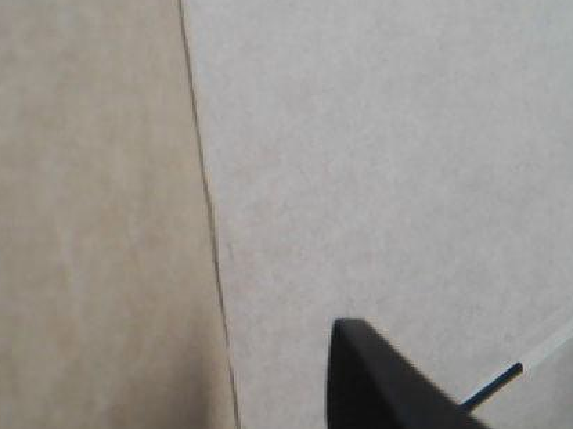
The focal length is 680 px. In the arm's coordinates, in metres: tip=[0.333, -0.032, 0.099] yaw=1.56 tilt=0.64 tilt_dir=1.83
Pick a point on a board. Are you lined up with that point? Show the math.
Board: pixel (392, 103)
Going straight down, the gripper lands at: (159, 338)
Offset right in the picture ≈ 0.072 m
Offset up in the picture ≈ 0.042 m
Picture right, in the arm's axes = (cos(yaw), sin(yaw)) = (cos(1.56), sin(1.56)) = (0.011, 1.000)
Picture up, in the arm's axes = (-sin(yaw), cos(yaw)) = (-1.000, 0.011)
Move = offset right × picture right + offset up × picture up = 0.072 × (0.011, 1.000) + 0.042 × (-1.000, 0.011) = (-0.041, 0.072) m
Target = tip + move = (0.333, -0.032) + (-0.041, 0.072) = (0.292, 0.040) m
Distance to move = √((-0.041)² + 0.072²) = 0.083 m
Lined up (within 0.02 m)? 0.083 ≥ 0.02, so no
